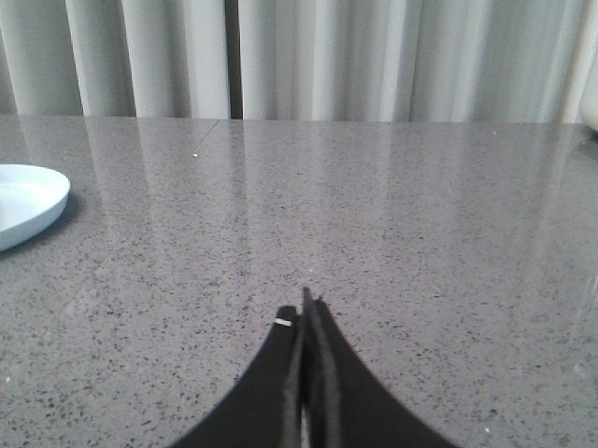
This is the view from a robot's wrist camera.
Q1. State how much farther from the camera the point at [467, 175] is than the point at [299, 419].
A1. around 43.4 cm

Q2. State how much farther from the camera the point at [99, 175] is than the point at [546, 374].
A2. around 26.1 cm

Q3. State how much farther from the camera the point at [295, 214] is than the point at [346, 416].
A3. around 33.9 cm

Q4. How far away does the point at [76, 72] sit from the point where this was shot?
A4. around 75.0 cm

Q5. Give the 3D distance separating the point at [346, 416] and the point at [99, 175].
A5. around 48.0 cm

